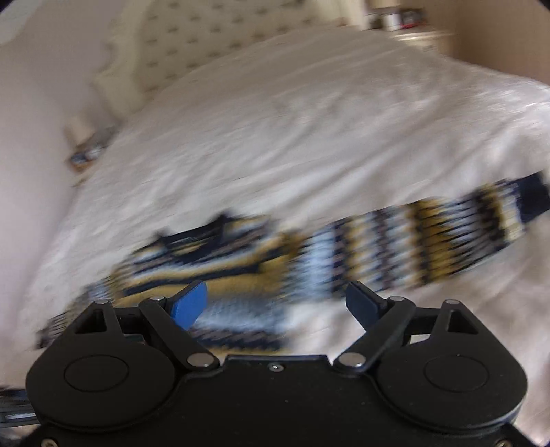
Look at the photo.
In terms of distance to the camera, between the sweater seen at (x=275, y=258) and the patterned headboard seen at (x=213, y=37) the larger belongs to the patterned headboard.
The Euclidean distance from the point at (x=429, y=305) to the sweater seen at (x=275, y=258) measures 23.0 cm.
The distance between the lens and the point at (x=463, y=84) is 46.7 cm.
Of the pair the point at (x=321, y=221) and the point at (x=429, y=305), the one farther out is the point at (x=321, y=221).
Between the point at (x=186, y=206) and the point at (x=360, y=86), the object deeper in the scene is the point at (x=360, y=86).
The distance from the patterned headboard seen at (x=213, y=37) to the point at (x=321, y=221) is 157.6 cm.
